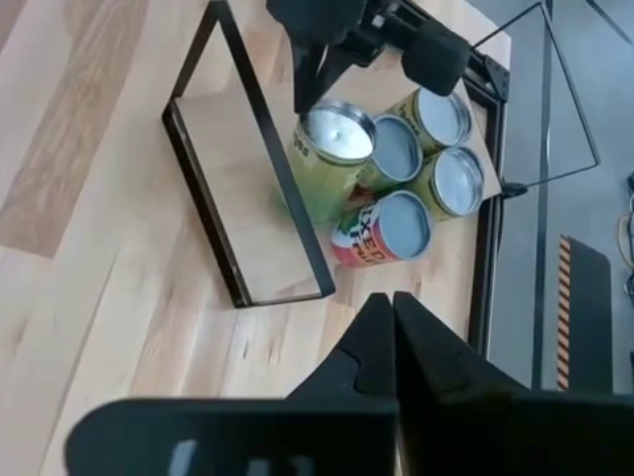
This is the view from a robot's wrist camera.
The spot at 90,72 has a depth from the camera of 40.3 cm.
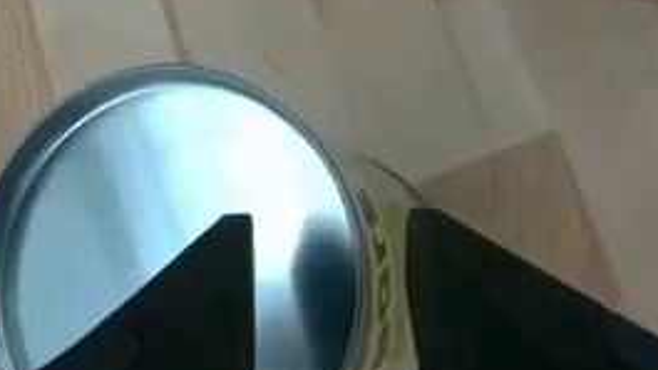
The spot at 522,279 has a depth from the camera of 8.7 cm.
